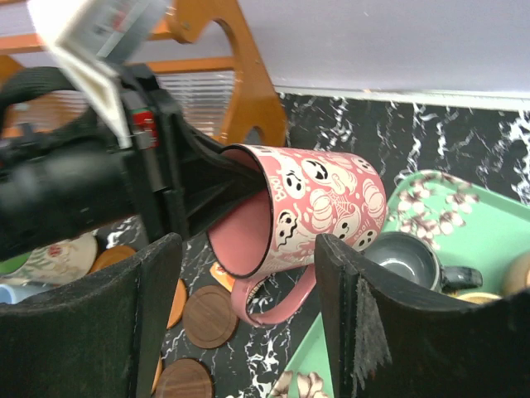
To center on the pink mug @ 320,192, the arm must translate right.
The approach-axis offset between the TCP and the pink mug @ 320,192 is 4.9 cm.
